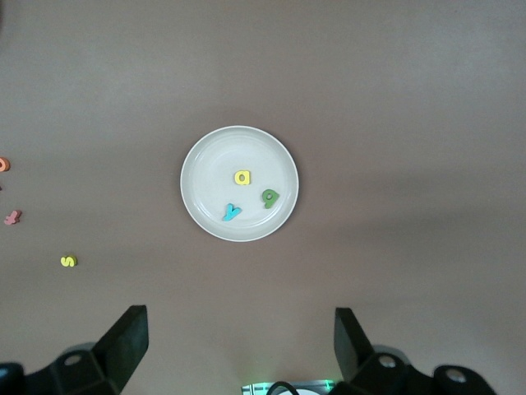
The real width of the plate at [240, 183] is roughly 0.200 m.
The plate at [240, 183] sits 0.550 m from the camera.
